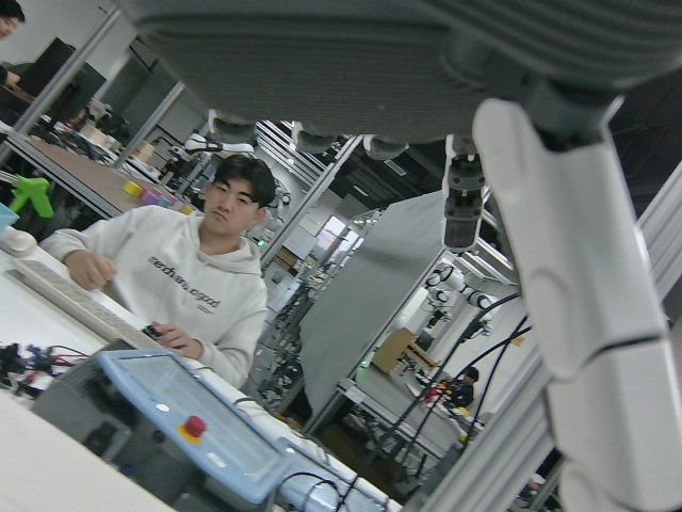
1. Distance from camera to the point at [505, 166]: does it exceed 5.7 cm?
Yes.
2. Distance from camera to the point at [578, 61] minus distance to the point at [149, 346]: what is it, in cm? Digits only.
-93.1
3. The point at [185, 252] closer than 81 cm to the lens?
No.
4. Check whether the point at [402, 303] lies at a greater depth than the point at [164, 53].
Yes.
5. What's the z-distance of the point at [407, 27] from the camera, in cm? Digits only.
8.4
